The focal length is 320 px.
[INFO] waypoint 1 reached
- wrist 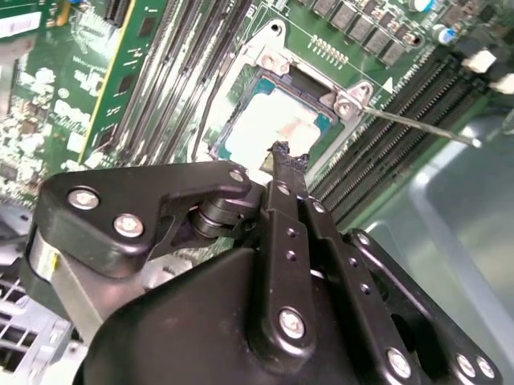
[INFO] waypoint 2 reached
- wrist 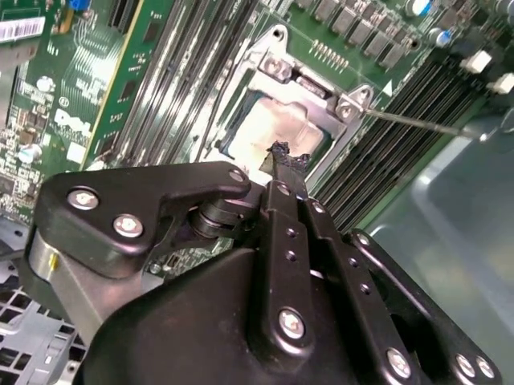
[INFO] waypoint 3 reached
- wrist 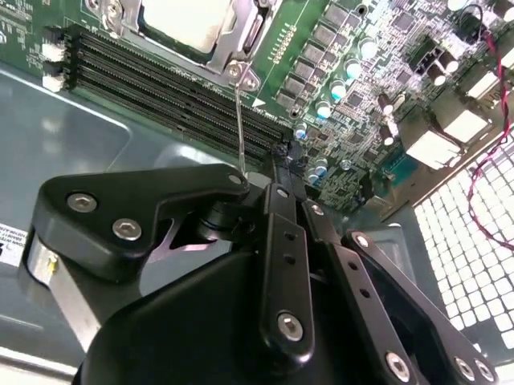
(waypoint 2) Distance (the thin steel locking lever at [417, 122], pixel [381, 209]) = 6 centimeters
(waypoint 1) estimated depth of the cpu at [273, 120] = 17 centimeters
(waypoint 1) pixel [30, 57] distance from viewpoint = 16 centimeters
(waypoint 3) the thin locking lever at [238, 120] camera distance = 20 centimeters
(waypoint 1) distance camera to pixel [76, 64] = 16 centimeters
